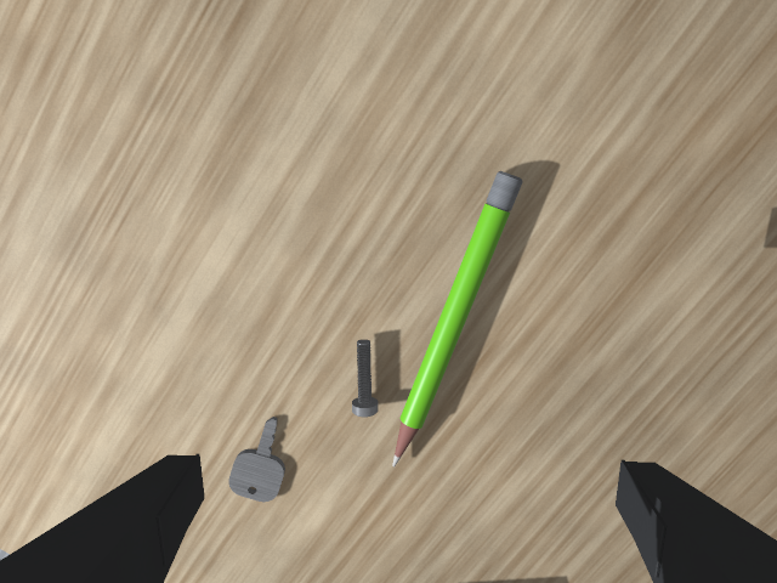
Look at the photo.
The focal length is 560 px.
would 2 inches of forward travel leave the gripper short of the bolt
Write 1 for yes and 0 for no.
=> 1
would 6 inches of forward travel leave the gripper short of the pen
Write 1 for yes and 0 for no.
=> 0
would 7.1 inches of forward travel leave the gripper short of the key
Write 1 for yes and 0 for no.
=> 0
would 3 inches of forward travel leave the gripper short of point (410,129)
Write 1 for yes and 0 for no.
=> 1
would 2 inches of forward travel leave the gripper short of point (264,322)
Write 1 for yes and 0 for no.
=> 1
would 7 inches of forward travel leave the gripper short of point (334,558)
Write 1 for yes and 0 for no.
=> 0
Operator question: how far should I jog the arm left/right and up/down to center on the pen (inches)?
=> right 0.8 inches; up 0.6 inches
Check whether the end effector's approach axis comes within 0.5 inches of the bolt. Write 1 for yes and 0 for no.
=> 0
